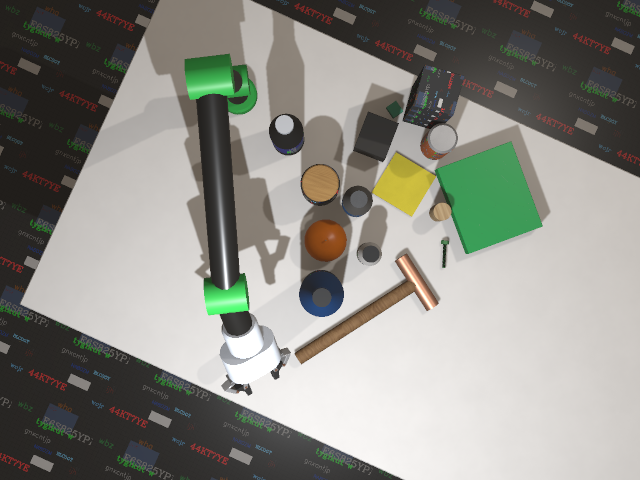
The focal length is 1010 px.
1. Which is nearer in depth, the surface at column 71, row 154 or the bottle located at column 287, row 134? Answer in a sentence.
That would be the bottle located at column 287, row 134.
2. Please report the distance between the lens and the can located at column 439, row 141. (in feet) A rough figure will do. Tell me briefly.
6 feet, roughly.
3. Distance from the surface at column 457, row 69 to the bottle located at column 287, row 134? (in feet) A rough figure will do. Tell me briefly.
4 feet
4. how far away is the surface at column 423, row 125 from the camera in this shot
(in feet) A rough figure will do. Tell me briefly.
Approximately 6 feet.
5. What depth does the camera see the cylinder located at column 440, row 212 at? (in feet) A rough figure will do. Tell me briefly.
About 6 feet.
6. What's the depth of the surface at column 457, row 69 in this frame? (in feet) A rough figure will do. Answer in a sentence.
That's 9 feet.
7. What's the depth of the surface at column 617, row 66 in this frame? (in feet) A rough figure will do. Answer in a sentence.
It's roughly 9 feet from the lens.
